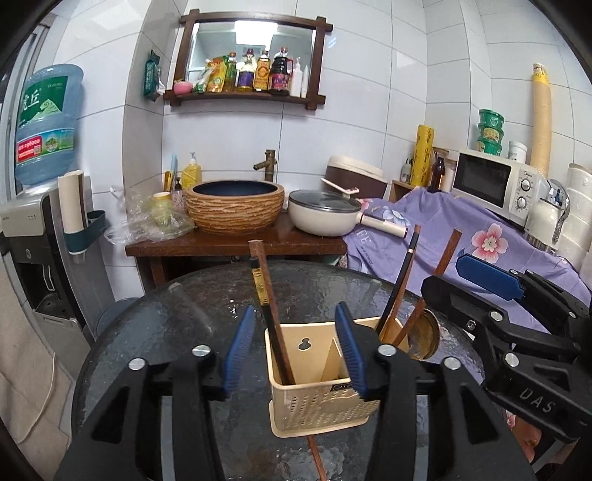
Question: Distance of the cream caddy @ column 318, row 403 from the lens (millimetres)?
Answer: Approx. 170 mm

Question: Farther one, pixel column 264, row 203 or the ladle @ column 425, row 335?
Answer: Pixel column 264, row 203

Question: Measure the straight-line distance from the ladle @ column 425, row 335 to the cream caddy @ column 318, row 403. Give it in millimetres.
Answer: Approx. 113 mm

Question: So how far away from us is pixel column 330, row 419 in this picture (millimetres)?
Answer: Approx. 203 mm

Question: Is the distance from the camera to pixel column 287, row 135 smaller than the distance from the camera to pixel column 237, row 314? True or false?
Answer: False

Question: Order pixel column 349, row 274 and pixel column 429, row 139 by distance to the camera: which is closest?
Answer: Pixel column 349, row 274

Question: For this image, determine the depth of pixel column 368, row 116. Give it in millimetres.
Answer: Approx. 1037 mm

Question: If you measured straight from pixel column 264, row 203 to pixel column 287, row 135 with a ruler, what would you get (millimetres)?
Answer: Approx. 491 mm

